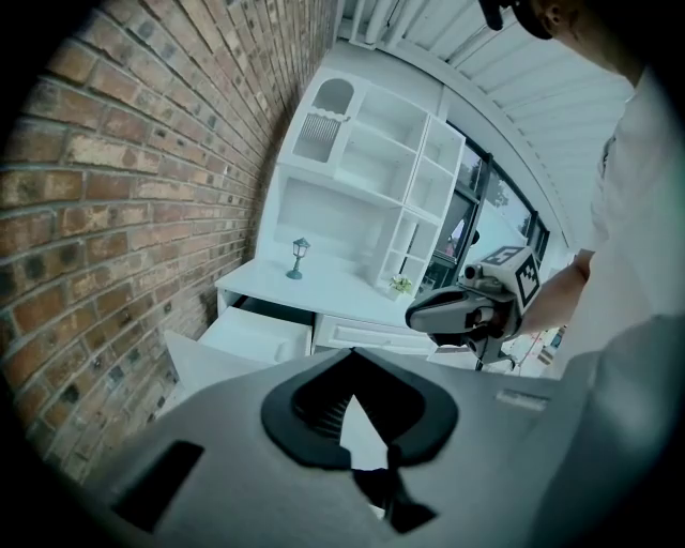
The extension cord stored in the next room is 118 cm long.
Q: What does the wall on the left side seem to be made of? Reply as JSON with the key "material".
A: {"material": "brick"}
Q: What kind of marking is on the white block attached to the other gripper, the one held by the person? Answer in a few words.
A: Black-and-white square marker patterns
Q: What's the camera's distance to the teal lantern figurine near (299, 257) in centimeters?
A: I'd say 71.7 cm.
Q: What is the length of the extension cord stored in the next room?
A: The extension cord in the next room is 118 cm long.
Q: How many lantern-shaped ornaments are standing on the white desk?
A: There is one lantern-shaped ornament on the desk.
